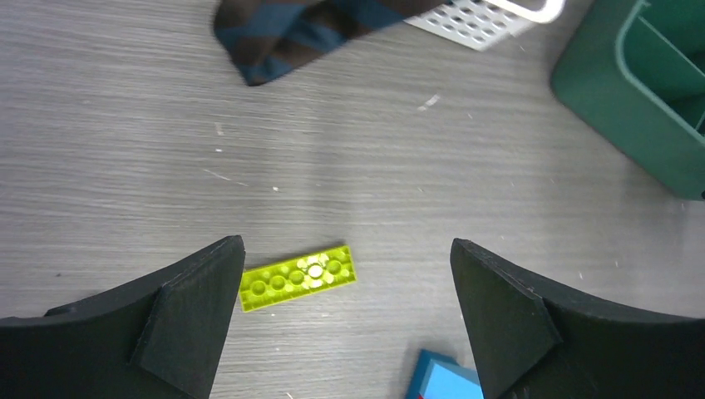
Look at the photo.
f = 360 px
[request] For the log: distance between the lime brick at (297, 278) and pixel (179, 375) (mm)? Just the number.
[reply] 208
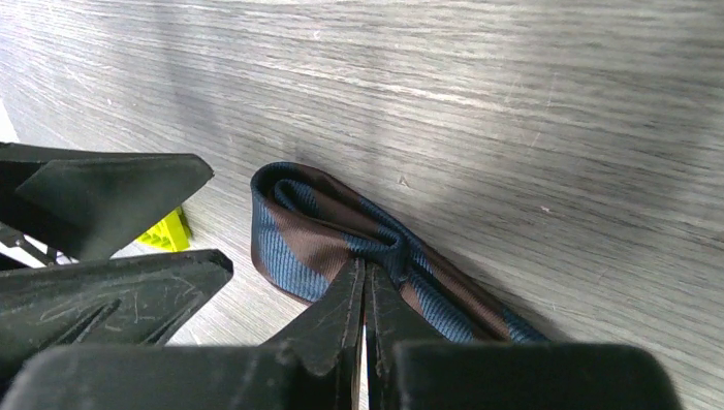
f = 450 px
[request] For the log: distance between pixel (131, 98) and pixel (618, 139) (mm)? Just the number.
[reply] 249
